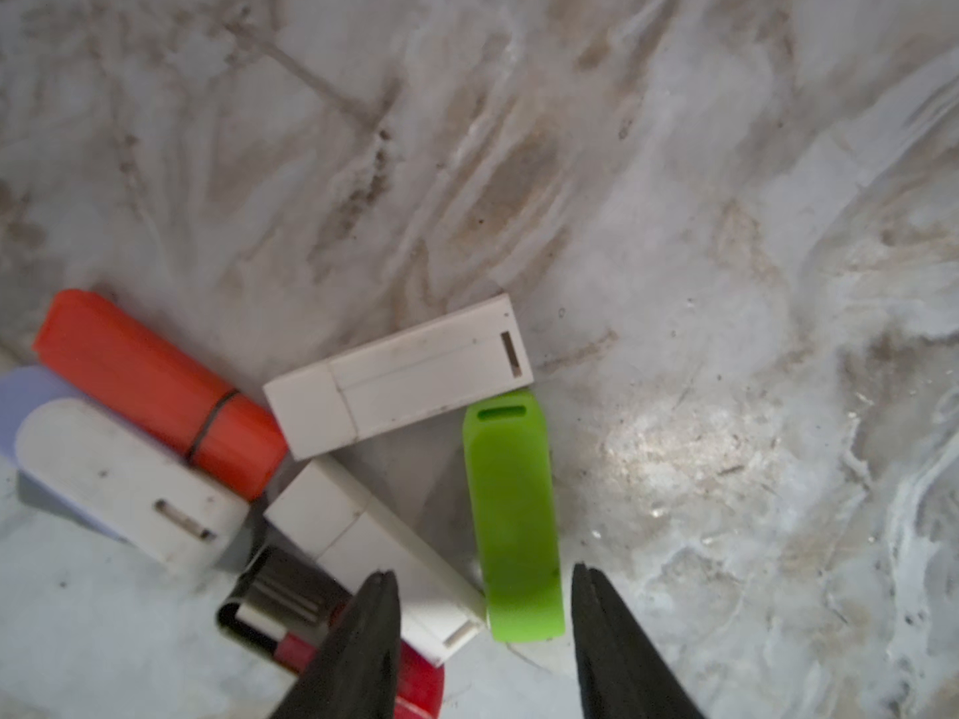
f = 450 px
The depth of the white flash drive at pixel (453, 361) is 0.094 m.
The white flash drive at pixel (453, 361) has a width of 0.018 m.
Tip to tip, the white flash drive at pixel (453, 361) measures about 0.055 m.
